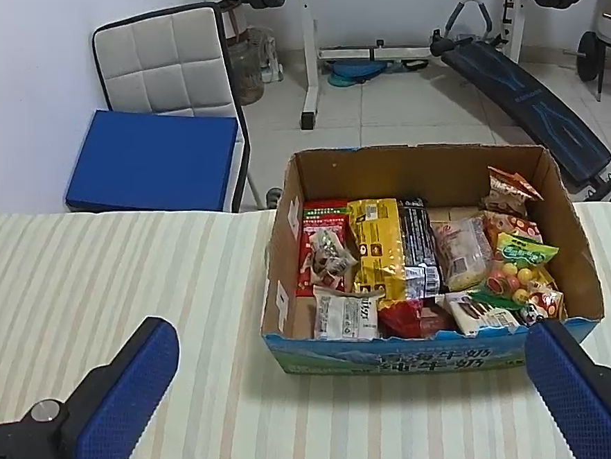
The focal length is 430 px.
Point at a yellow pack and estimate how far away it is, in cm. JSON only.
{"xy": [375, 220], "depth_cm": 52.7}
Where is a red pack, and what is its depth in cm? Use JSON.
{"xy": [329, 264], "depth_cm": 48.5}
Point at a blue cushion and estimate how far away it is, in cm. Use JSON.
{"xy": [140, 161], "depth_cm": 97.6}
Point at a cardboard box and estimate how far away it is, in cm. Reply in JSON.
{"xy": [448, 177], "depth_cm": 54.4}
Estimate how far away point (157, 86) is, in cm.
107.7
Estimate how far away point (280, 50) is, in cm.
220.6
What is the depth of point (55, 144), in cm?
86.2
